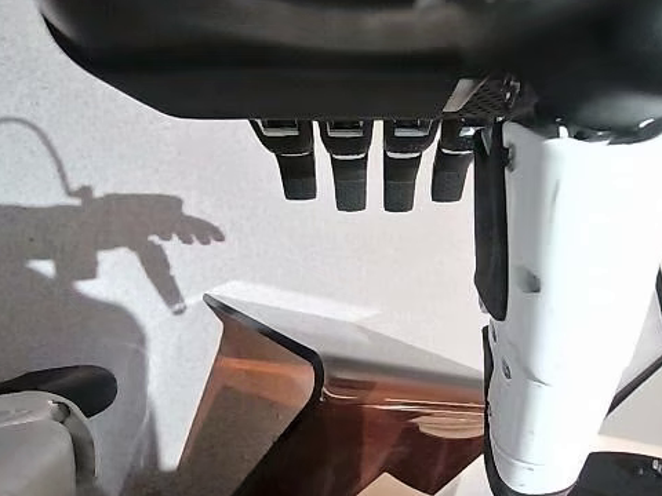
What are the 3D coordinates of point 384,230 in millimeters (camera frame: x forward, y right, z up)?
(840, 102, 34)

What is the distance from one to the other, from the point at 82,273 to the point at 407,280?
0.54m

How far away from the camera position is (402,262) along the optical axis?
859 millimetres

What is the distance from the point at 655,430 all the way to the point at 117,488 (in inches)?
47.84

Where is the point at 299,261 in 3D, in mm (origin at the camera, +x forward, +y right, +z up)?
(734, -50, -21)

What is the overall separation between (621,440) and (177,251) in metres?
1.15

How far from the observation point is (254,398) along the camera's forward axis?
674 millimetres

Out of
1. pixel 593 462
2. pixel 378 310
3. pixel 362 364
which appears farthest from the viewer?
pixel 378 310

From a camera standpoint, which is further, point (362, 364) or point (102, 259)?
point (102, 259)

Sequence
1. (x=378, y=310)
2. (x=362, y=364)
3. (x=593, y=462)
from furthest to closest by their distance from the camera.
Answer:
1. (x=378, y=310)
2. (x=593, y=462)
3. (x=362, y=364)

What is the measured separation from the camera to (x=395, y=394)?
0.36 meters

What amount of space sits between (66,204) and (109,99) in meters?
0.15

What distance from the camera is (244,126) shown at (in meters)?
0.70

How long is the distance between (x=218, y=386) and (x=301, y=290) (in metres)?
0.19

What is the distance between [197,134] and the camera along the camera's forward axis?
65.7 cm

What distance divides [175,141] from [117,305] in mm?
233

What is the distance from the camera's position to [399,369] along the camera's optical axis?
379mm

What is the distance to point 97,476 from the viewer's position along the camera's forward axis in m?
0.57

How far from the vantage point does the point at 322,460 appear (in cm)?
37.0

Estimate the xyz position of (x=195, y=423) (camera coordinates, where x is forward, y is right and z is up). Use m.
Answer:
(0.628, -0.182, -0.238)

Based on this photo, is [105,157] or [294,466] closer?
[294,466]

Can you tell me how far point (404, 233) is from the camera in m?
0.87
